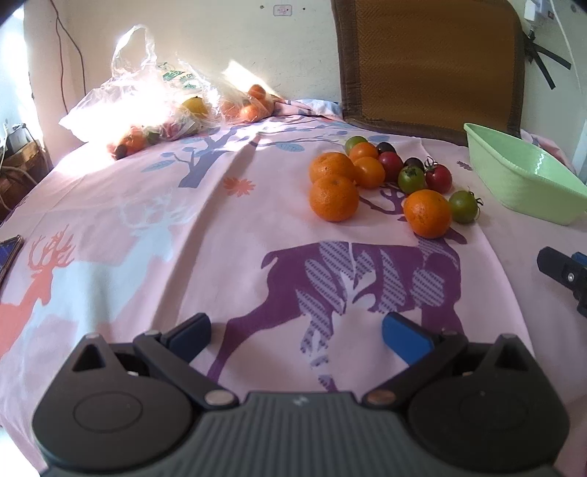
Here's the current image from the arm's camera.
How far off is the point at 513,153 from whoever took this picture?
1. 31 cm 2. 17 cm 3. 54 cm 4. 95 cm
-> 1.
In terms of depth, which comes first from the camera: the point at 467,425 or the point at 170,108?
1. the point at 467,425 2. the point at 170,108
-> 1.
Which of the point at 208,360 and the point at 215,193 is at the front, depth-wise?
1. the point at 208,360 2. the point at 215,193
-> 1.
Using depth, how far is the point at 215,193 from the point at 467,425?
1. 14 cm 2. 24 cm
-> 2.
Please compute the straight-line distance between the point at 170,108 and the point at 513,153.
1. 216 cm 2. 56 cm 3. 110 cm
-> 2.
Measure how much further back the point at 410,37 is relative to the point at 510,390.
1. 50 cm 2. 30 cm
-> 2.
how far apart the point at 510,390 and the point at 208,360
1. 14 cm 2. 5 cm 3. 8 cm 4. 3 cm
-> 1.
